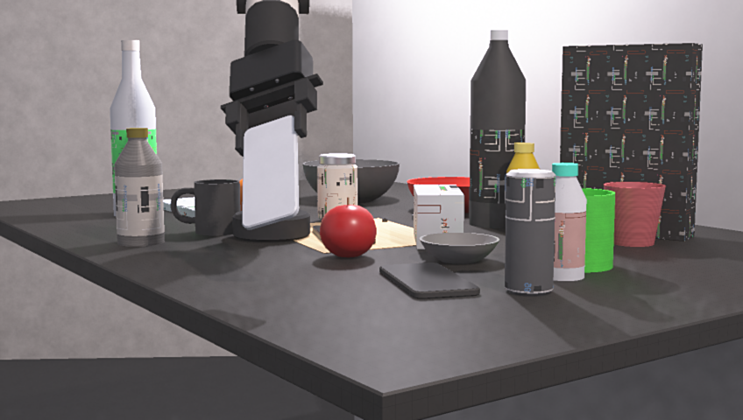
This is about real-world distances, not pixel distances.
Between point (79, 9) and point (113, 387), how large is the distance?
1405 mm

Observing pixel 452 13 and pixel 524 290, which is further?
pixel 452 13

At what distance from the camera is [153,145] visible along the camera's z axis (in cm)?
166.1

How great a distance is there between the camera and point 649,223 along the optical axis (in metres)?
1.34

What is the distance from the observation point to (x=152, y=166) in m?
1.36

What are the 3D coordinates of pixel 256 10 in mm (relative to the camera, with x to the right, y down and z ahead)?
(-144, -250, 1201)

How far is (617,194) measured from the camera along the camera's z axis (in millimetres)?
1341

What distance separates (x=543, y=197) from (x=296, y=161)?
279mm

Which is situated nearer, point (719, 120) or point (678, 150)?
point (678, 150)

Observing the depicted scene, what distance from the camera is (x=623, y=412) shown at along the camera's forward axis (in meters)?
1.71

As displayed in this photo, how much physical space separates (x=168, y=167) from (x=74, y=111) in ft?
1.35

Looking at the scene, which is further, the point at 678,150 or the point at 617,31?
the point at 617,31

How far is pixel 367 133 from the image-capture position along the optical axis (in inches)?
90.41

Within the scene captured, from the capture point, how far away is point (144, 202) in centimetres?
135.3

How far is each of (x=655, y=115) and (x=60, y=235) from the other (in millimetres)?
904

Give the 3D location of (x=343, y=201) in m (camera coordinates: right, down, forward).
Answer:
(-0.046, -0.014, 1.565)

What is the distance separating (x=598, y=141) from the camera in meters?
1.45
